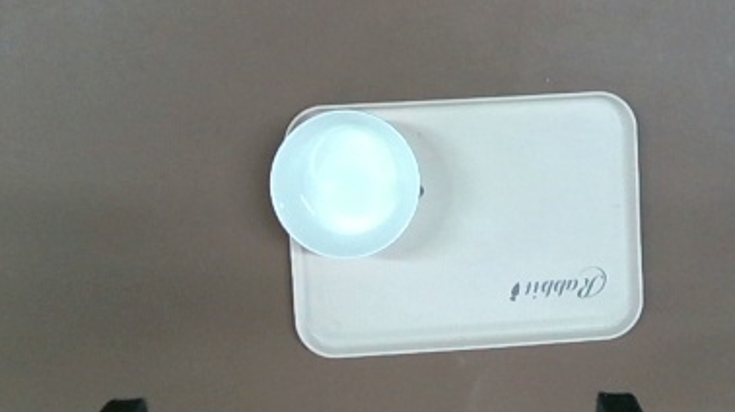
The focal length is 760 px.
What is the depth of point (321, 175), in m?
0.635
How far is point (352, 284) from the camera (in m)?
0.660
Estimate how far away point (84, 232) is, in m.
0.649
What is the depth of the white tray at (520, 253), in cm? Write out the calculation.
Real span: about 21.8 cm
Edge pixels: (459, 101), (471, 348)
Span in the image = sqrt((471 - 459)^2 + (348 - 101)^2) = 247 px
Distance from the camera = focal length * real span / span in the image = 760 * 21.8 / 247 = 67.1 cm
